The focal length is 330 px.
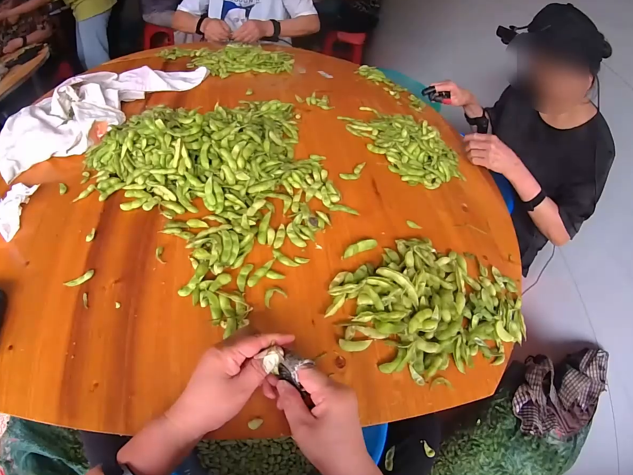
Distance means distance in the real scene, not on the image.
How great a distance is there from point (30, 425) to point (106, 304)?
72.8cm

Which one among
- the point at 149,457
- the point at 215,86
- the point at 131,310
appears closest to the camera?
the point at 149,457

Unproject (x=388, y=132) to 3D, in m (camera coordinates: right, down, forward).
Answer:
(0.158, -0.227, 0.673)

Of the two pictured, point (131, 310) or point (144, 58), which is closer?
point (131, 310)

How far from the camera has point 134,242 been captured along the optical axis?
0.414m

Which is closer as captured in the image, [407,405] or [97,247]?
[407,405]

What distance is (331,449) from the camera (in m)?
0.245

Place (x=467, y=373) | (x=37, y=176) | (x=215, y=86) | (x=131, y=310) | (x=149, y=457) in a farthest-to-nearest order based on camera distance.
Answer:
(x=215, y=86)
(x=37, y=176)
(x=467, y=373)
(x=131, y=310)
(x=149, y=457)

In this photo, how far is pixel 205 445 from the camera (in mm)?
502

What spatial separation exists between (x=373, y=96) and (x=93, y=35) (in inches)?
71.41

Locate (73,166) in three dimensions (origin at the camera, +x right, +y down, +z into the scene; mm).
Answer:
(-454, -148, 488)

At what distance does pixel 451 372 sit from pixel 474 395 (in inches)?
2.06

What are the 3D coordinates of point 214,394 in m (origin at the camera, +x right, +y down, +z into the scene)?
(-0.091, 0.144, 0.266)

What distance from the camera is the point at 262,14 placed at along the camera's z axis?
1.015m

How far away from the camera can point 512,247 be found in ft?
1.894

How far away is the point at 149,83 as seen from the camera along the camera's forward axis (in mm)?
654

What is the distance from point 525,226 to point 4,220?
3.808 ft

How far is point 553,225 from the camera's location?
686 millimetres

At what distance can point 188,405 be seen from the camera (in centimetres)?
25.3

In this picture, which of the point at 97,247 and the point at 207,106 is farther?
the point at 207,106

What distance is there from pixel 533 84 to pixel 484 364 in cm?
78.7

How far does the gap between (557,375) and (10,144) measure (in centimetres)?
152.8

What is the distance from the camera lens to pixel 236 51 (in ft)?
2.691
